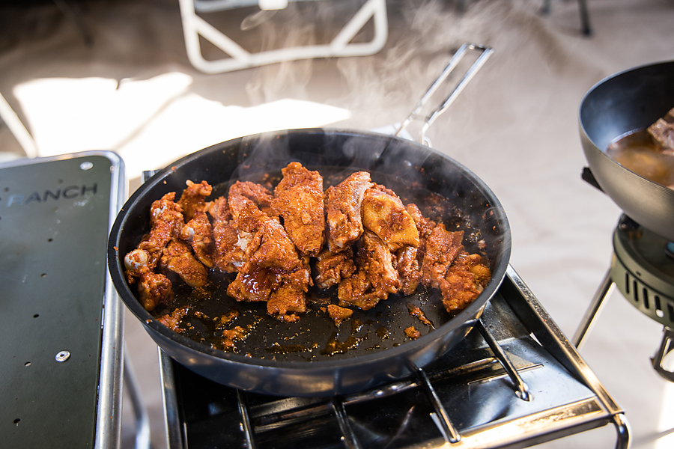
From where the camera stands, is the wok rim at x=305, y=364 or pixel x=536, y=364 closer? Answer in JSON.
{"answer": "wok rim at x=305, y=364"}
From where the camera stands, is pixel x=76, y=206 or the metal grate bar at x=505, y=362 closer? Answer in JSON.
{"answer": "metal grate bar at x=505, y=362"}
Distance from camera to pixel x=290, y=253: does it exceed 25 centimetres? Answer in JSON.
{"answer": true}
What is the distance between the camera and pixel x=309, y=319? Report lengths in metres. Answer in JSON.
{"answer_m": 0.430}
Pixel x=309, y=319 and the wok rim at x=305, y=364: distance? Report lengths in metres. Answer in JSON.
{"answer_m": 0.085}
